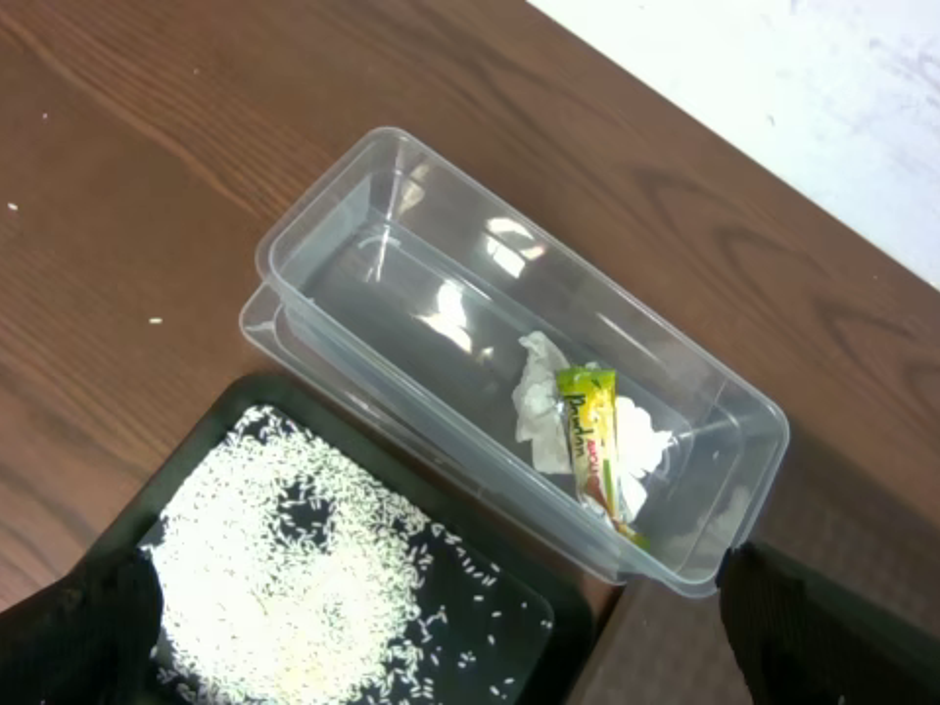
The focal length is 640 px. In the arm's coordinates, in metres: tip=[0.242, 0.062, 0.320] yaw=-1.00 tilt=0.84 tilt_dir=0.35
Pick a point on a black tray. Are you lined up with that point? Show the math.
Black tray: pixel (529, 645)
Going straight down, the gripper lands at: (308, 589)
Offset right in the image ≈ 0.143 m
Offset up in the image ≈ -0.034 m
Image right, in the arm's axes = (cos(yaw), sin(yaw)) = (cos(-1.00), sin(-1.00)) = (0.540, -0.841)
Image up, in the arm's axes = (-sin(yaw), cos(yaw)) = (0.841, 0.540)
Move = offset right × image right + offset up × image up = 0.143 × (0.540, -0.841) + (-0.034) × (0.841, 0.540) = (0.049, -0.139) m
Goal = tip + move = (0.242, 0.062) + (0.049, -0.139) = (0.291, -0.077) m
Distance to move = √(0.049² + (-0.139)²) = 0.147 m
Lined up (within 0.02 m)? 0.147 ≥ 0.02, so no
